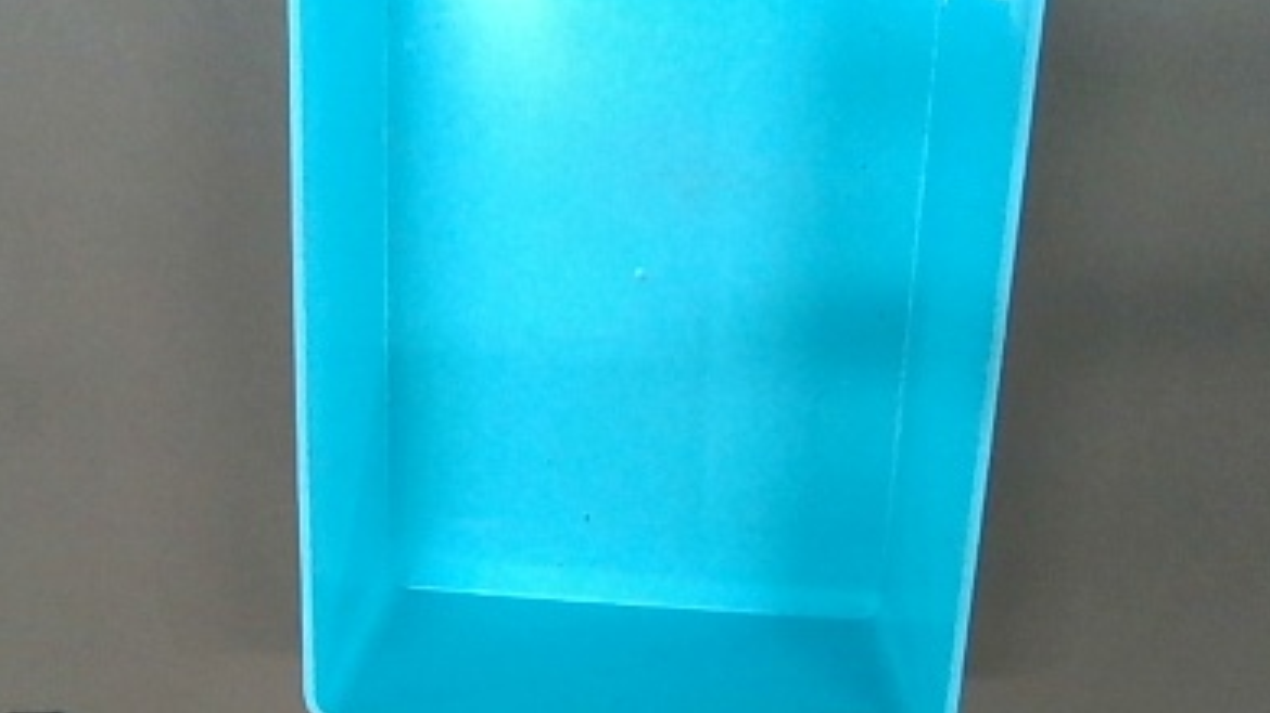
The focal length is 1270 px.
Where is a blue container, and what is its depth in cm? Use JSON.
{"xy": [659, 125], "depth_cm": 51.2}
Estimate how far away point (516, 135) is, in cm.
51.9
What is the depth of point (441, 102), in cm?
52.0
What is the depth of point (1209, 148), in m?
0.49
